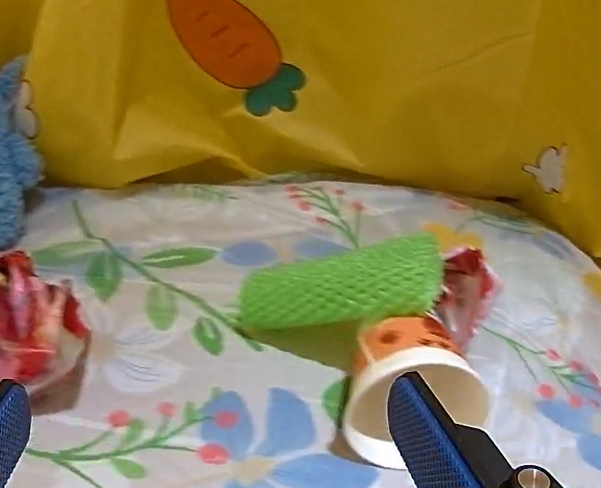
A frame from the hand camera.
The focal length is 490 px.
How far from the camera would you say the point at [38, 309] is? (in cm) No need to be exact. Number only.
20

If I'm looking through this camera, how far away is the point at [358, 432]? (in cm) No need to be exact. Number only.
23

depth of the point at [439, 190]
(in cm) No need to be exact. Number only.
50

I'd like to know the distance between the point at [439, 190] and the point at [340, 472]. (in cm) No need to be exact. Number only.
35

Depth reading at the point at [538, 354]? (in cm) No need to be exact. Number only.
33

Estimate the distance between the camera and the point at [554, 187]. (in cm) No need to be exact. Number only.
46

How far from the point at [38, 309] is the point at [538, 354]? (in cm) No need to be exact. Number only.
34

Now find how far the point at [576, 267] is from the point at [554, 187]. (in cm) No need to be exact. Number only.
9

